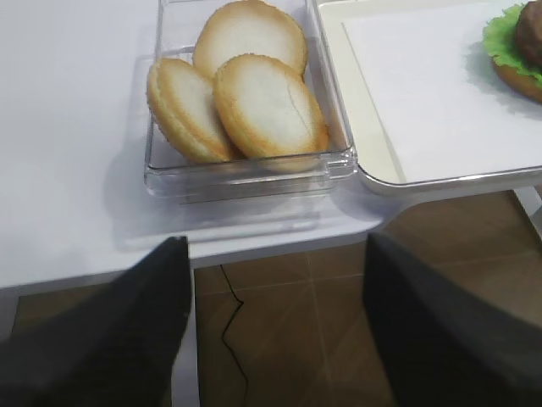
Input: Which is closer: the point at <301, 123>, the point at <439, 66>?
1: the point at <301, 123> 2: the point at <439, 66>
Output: 1: the point at <301, 123>
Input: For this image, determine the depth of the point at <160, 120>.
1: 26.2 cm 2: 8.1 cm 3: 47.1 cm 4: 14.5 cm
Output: 1: 26.2 cm
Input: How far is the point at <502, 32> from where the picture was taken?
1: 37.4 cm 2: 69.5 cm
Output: 1: 37.4 cm
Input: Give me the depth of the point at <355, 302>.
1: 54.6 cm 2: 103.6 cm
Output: 2: 103.6 cm
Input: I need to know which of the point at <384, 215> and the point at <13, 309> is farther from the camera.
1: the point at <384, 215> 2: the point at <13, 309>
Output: 2: the point at <13, 309>
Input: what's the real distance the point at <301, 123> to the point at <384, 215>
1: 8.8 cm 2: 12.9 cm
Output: 1: 8.8 cm
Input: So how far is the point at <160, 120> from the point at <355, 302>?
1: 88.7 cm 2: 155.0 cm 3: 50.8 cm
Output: 1: 88.7 cm
